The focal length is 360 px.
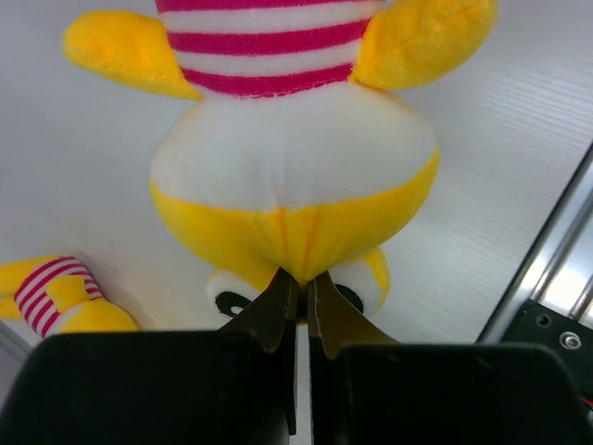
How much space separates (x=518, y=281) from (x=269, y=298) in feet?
0.856

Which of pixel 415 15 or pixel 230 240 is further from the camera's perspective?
pixel 230 240

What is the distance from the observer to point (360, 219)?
4.42 inches

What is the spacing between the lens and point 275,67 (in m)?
0.110

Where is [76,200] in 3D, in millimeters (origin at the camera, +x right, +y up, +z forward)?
(-265, 26, 423)

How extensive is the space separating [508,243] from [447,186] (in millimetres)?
65

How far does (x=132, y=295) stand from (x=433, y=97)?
362 millimetres

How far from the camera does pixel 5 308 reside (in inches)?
14.96

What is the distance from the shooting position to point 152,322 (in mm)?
389

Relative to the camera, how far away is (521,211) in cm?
28.5

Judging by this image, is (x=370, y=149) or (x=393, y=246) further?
(x=393, y=246)

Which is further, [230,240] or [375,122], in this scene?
[230,240]

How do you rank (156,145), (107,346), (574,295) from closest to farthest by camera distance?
1. (107,346)
2. (574,295)
3. (156,145)

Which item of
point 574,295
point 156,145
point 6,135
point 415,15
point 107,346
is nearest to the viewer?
point 107,346

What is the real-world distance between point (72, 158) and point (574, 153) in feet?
1.653

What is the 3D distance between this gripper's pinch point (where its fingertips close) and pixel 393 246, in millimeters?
183

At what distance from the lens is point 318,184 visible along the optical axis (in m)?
0.109

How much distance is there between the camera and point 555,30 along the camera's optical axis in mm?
278

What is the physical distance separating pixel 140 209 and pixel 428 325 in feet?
1.033

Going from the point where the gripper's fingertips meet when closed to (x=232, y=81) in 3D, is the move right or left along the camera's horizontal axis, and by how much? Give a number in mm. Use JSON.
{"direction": "left", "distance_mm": 23}

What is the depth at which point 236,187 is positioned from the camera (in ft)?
0.391

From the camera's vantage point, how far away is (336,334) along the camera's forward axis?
0.245ft

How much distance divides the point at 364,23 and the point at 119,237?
1.237ft

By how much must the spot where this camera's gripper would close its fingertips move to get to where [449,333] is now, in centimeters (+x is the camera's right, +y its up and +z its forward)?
(12.3, -7.3, 15.1)

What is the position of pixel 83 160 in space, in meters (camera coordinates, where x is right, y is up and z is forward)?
(-0.254, 0.073, 0.420)

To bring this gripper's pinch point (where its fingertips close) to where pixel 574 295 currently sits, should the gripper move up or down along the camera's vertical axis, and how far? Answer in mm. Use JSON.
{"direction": "down", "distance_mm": 36}

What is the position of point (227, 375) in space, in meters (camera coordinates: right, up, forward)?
(-0.007, -0.014, 0.033)
